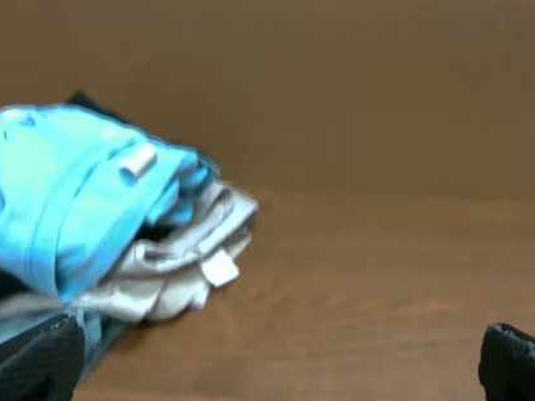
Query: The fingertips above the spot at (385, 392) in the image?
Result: yes
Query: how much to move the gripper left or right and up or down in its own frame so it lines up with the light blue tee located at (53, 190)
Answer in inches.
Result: left: 7 in and down: 3 in
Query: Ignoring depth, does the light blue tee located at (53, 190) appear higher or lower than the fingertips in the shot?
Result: higher
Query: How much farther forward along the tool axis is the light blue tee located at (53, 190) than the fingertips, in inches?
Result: 8 in
